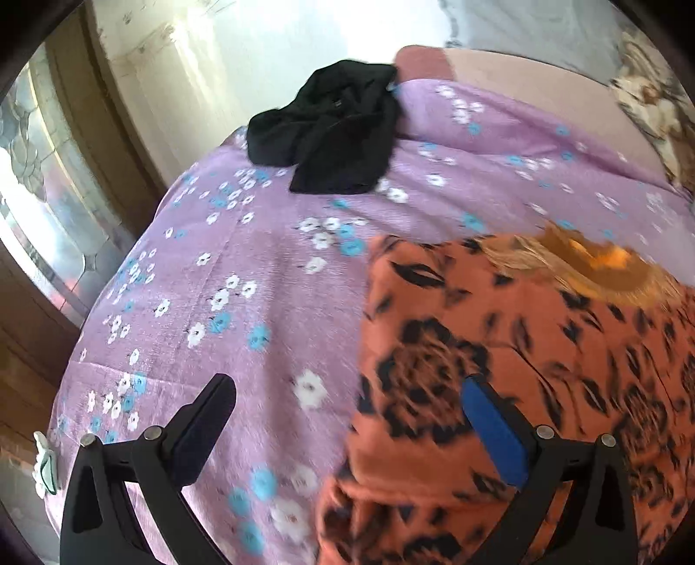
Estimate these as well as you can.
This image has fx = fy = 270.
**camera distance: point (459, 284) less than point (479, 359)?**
No

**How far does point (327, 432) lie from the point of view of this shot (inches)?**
~5.9 inches

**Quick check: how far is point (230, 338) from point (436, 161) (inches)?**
~13.2 inches

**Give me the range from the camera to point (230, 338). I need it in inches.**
~8.2 inches

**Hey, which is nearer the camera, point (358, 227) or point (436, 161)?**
Point (358, 227)

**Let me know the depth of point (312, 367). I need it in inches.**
~7.1 inches

